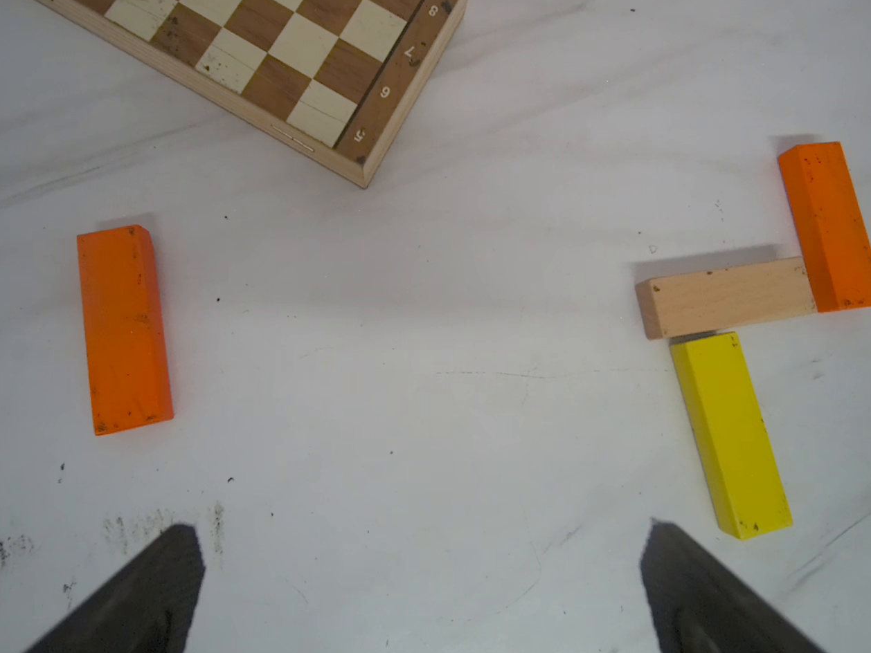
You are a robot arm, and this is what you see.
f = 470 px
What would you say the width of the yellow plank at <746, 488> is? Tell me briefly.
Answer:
33 millimeters
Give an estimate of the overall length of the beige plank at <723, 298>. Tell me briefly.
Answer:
I'd guess 91 millimeters.
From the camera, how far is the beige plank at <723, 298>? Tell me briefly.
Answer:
About 242 millimeters.
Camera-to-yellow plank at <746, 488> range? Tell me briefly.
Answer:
Maybe 224 millimeters.
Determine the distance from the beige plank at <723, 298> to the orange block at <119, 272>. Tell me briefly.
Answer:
I get 299 millimeters.
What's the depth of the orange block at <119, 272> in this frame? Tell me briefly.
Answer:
About 219 millimeters.
